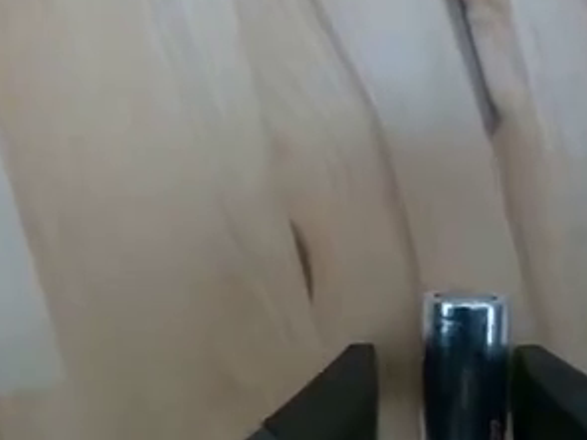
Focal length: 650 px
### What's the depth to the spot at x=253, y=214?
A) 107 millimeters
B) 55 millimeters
A

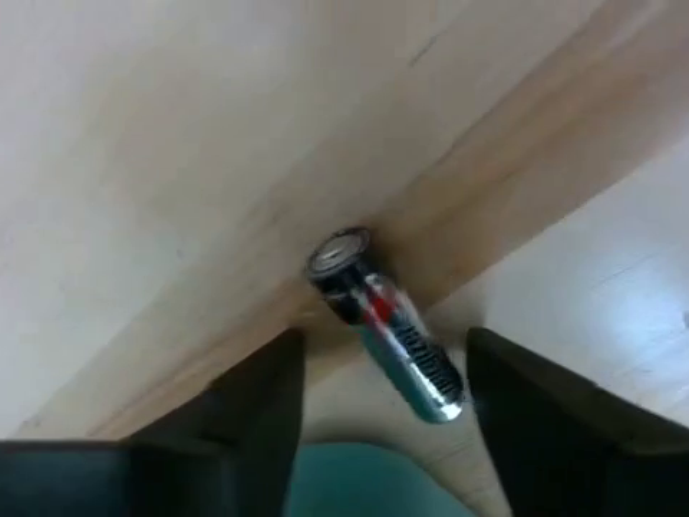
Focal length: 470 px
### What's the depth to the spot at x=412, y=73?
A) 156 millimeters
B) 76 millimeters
B

